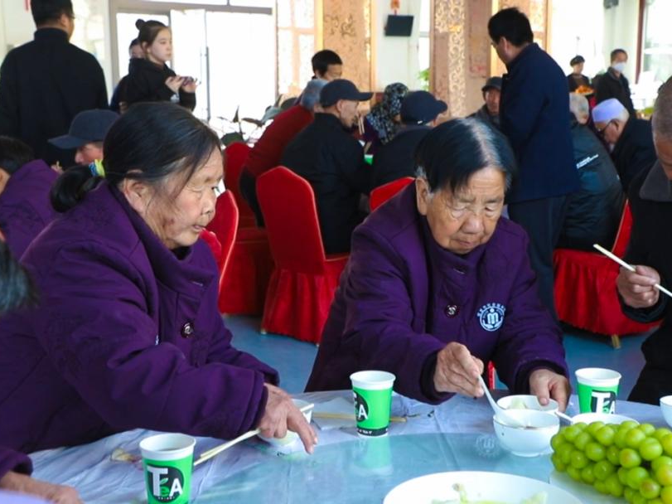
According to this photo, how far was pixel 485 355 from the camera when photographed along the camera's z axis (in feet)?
6.50

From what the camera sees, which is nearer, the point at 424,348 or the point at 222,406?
the point at 222,406

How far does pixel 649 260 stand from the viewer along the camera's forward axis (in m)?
2.02

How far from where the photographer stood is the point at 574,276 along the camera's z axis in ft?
14.8

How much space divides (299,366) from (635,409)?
100 inches

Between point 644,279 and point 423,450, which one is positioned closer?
point 423,450

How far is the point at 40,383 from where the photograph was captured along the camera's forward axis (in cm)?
152

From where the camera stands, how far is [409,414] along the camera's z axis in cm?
164

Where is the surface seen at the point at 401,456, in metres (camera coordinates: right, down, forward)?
(0.11, 0.33, 1.42)

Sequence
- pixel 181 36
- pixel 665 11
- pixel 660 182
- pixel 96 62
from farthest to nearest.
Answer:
1. pixel 665 11
2. pixel 181 36
3. pixel 96 62
4. pixel 660 182

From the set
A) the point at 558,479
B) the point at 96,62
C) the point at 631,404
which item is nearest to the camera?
the point at 558,479

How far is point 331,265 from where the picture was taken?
4502 mm

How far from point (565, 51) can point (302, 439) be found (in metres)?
12.8

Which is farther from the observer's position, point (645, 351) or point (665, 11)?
point (665, 11)

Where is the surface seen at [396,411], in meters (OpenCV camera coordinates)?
(0.11, 0.30, 1.65)

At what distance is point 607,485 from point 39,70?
12.1ft

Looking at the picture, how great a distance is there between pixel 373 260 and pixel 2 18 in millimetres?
10629

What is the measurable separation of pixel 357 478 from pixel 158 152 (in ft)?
2.19

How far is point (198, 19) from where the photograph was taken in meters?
12.4

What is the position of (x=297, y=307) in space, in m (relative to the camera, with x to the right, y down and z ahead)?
(-0.20, 0.29, 4.51)

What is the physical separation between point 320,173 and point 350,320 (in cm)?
281

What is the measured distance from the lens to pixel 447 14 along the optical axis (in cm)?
770

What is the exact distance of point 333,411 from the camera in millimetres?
1646
